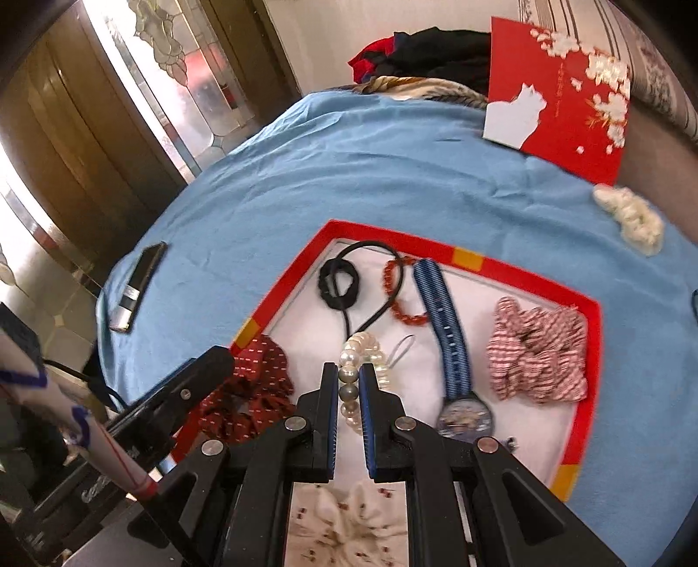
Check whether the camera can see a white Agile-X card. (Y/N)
N
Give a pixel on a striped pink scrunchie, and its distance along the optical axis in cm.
(537, 349), 14.5 cm
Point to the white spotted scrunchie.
(349, 524)
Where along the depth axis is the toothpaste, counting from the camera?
I can't see the toothpaste here.
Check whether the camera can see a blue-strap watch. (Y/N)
Y
